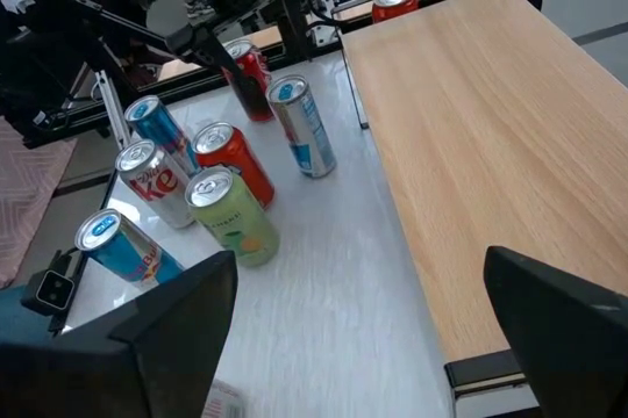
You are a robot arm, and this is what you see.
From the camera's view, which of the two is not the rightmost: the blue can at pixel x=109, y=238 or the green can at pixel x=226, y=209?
The blue can
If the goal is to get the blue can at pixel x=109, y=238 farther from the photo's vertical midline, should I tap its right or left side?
Right
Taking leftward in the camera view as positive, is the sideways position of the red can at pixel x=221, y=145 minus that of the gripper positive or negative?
Positive
